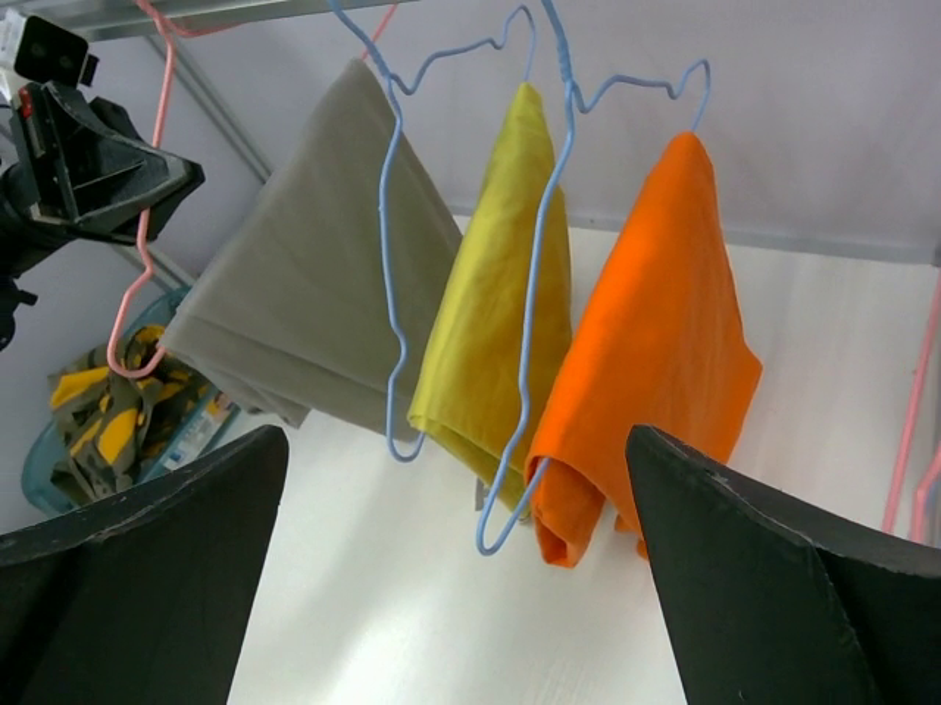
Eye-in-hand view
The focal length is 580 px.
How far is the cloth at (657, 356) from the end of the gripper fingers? 0.257 m
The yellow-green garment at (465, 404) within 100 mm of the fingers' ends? no
